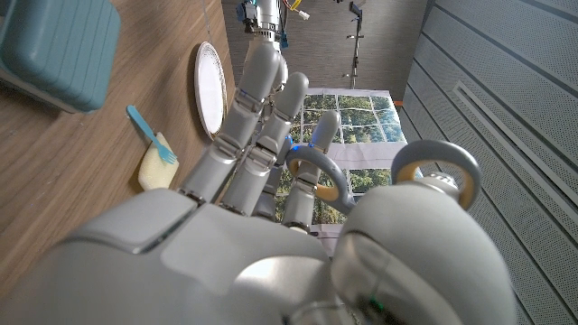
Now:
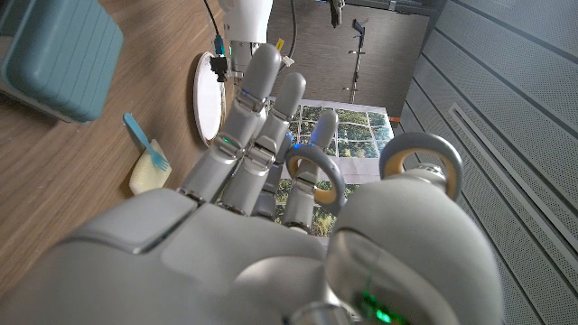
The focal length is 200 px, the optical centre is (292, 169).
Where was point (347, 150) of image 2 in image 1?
[352, 136]
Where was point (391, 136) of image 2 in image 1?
[396, 119]
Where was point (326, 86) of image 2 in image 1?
[325, 74]
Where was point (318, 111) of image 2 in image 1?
[320, 99]
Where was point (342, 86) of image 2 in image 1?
[342, 73]
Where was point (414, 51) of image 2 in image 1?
[414, 30]
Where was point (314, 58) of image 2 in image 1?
[312, 46]
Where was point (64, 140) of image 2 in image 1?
[68, 133]
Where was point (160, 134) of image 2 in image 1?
[165, 126]
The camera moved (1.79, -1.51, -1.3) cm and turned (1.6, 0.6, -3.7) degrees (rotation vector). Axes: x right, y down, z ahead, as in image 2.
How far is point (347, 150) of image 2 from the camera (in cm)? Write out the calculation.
Same point in image 1: (352, 136)
Lens distortion: small
Without the rotation = (352, 136) rotated by (-1.6, -0.6, 3.7) degrees = (351, 146)
Parallax in x = 351 − 347 = 4 px, too small to triangulate
Depth ≈ 100.5 cm
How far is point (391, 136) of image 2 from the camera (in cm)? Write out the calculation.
Same point in image 1: (396, 119)
Lens distortion: small
Without the rotation = (396, 119) rotated by (-1.6, -0.6, 3.7) degrees = (396, 132)
Parallax in x = 396 − 391 = 5 px, too small to triangulate
Depth ≈ 106.8 cm
